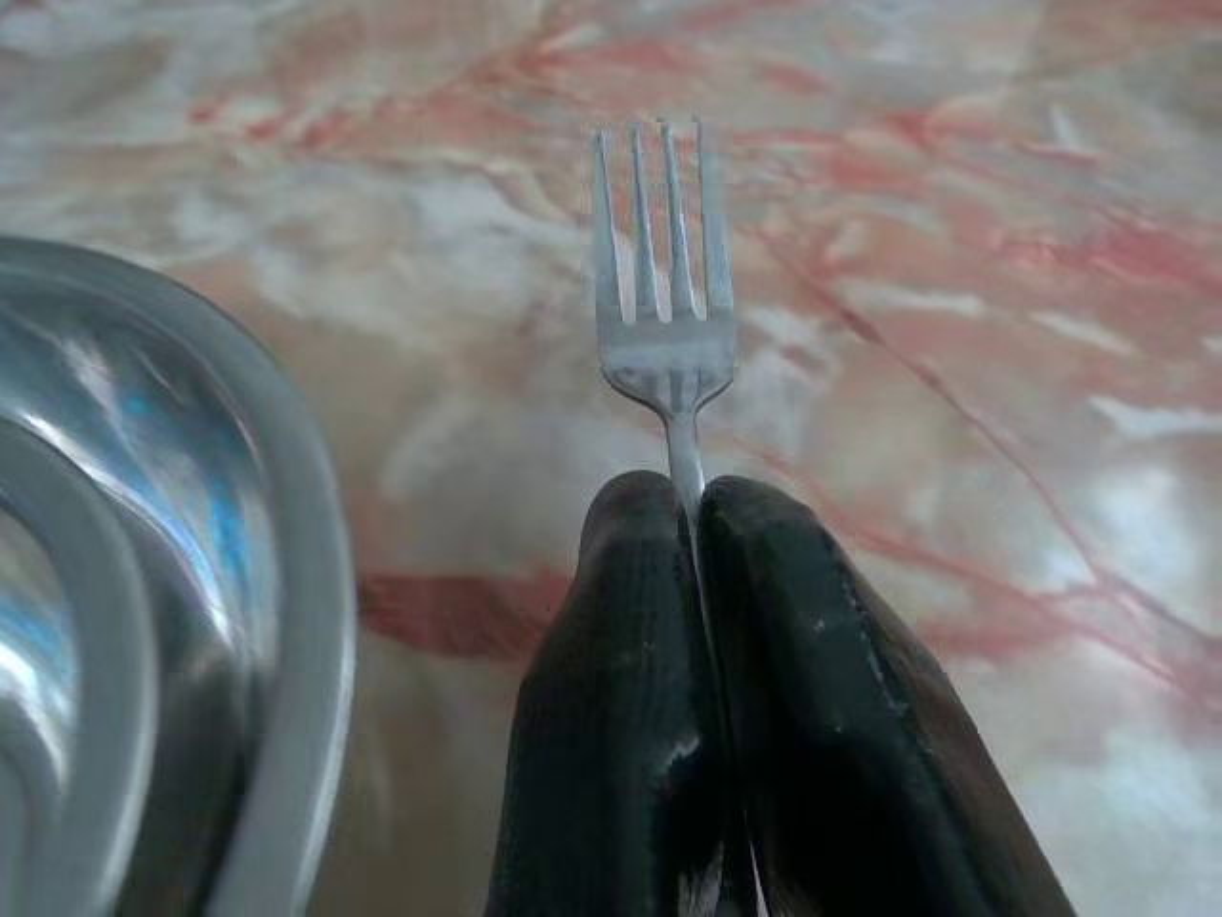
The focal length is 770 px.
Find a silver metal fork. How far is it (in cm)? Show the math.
Position in the image: (673, 363)
Edges: (599, 342), (734, 333)
Size in the image = sqrt((734 - 599)^2 + (342 - 333)^2) = 135 px
Physical size: about 2.4 cm
Depth = focal length * physical size / size in the image = 770 * 2.4 / 135 = 13.7 cm
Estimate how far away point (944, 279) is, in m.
0.20
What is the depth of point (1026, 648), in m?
0.13
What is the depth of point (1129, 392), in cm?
17.2
